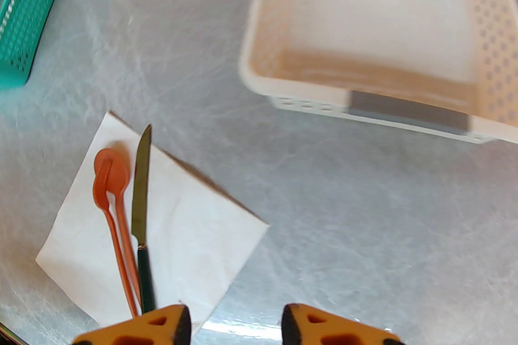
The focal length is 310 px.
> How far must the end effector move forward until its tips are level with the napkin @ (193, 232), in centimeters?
14.1cm
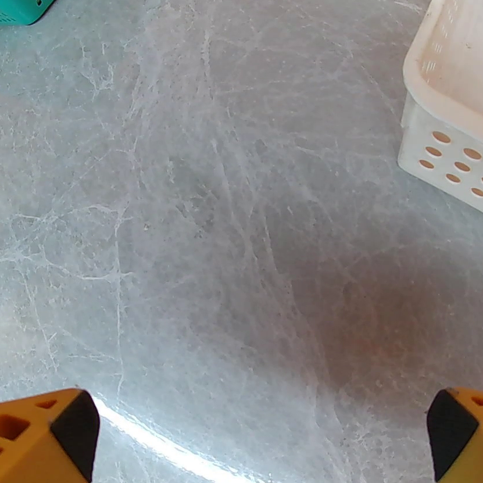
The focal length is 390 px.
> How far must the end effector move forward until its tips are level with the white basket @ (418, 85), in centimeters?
6.9cm
